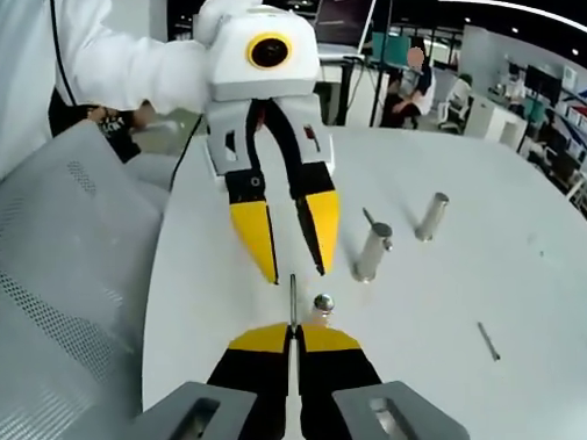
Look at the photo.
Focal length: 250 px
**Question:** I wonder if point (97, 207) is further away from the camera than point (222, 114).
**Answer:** yes

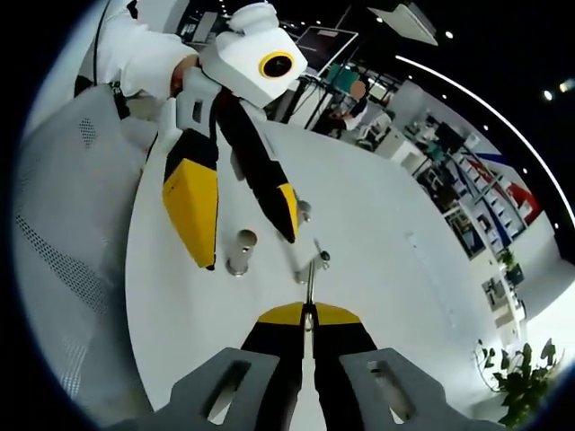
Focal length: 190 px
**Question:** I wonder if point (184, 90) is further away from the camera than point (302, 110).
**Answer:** no

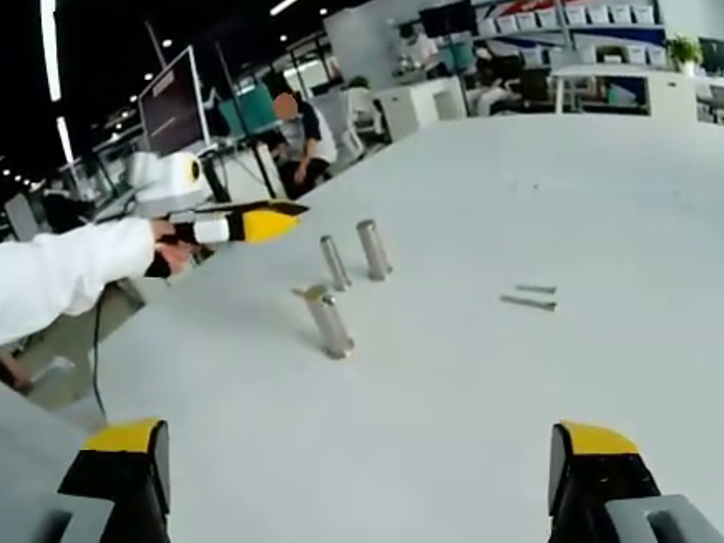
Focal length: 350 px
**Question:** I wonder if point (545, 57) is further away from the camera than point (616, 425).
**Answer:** yes

